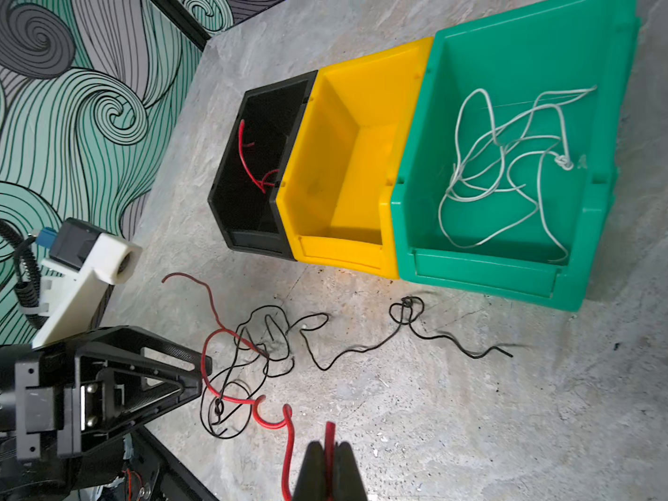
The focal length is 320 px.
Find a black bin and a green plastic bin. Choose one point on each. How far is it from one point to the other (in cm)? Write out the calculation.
Black bin: pixel (272, 108), depth ≈ 39.5 cm
Green plastic bin: pixel (557, 43), depth ≈ 21.9 cm
Difference across the image ≈ 23.2 cm
Depth difference = 39.5 - 21.9 = 17.6 cm
Distance = √(difference across the image² + depth difference²) = √(23.2² + 17.6²) = 29.1 cm
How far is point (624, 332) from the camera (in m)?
0.201
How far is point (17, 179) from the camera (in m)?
0.558
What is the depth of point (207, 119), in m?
0.615
